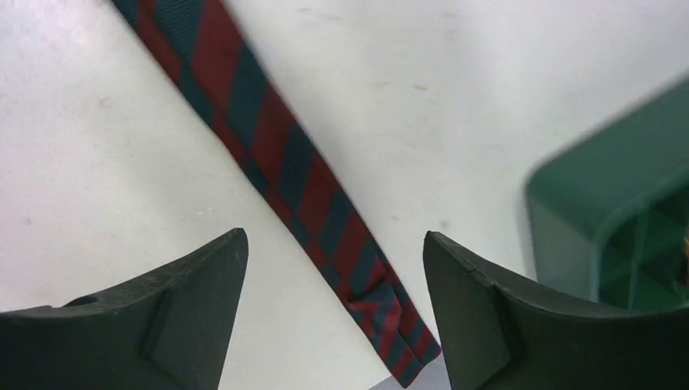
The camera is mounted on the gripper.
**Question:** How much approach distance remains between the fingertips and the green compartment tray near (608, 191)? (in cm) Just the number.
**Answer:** 9.2

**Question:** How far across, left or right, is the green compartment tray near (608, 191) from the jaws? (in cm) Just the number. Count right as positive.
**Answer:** +20.8

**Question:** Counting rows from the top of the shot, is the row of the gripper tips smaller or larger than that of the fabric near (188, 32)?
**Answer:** Larger

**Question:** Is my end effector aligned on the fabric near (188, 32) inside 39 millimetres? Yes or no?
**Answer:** No

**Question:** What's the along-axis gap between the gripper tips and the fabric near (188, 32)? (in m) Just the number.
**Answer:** 0.089

